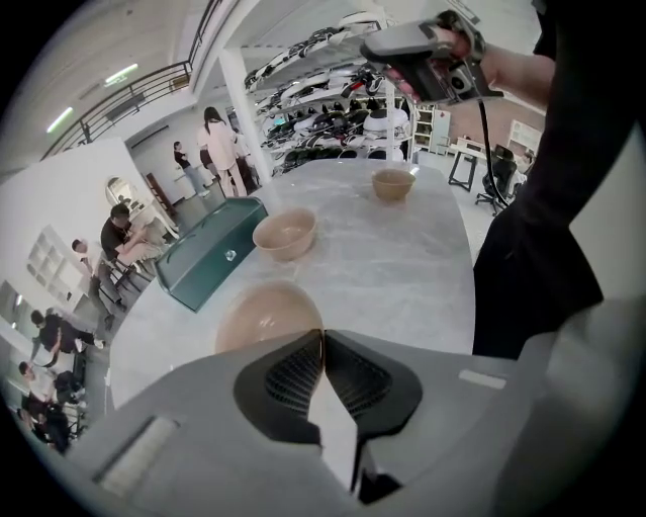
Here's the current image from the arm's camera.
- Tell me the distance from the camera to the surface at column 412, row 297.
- approximately 193 mm
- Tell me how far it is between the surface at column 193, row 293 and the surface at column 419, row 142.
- approximately 6887 mm
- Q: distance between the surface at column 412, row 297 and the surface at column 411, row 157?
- approximately 1836 mm
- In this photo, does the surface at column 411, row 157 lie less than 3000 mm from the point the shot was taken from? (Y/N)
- Y
